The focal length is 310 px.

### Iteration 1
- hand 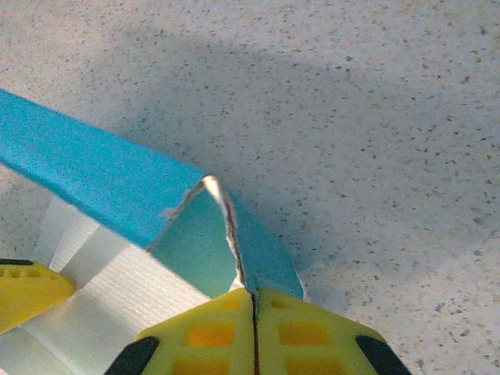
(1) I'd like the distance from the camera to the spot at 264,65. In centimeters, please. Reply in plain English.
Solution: Looks like 23.2 cm.

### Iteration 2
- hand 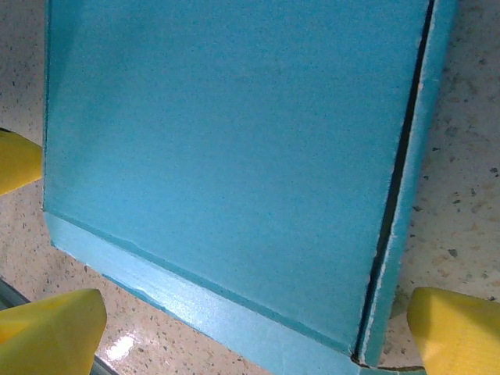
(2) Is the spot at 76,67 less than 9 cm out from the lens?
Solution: no
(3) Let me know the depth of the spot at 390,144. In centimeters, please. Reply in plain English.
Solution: Close to 8.2 cm.
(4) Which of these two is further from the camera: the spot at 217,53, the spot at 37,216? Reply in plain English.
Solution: Farther: the spot at 37,216
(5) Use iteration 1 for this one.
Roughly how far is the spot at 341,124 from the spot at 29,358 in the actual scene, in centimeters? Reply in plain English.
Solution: They're about 32.0 cm apart.
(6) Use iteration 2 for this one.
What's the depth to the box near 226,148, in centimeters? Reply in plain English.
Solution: Roughly 11.1 cm from the viewpoint.

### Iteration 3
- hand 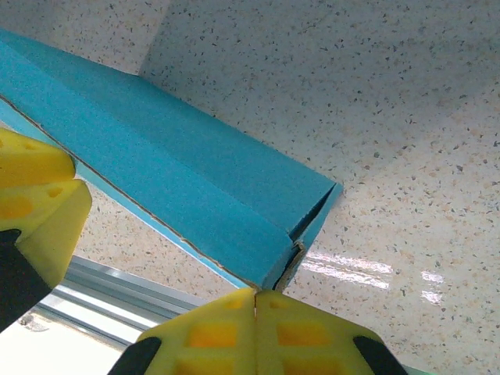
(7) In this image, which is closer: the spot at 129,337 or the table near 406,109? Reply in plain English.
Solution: The table near 406,109 is nearer the lens.
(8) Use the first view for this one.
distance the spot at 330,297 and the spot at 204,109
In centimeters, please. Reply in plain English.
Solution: About 16.6 cm, straight-line.
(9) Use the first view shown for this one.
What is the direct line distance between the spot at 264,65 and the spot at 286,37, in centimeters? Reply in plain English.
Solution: My estimate is 2.7 cm.
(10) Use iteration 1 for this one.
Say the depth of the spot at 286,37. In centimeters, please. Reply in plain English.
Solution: I'd estimate 23.0 cm.
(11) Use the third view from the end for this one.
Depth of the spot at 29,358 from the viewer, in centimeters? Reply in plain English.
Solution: The camera is 26.2 cm from the spot at 29,358.
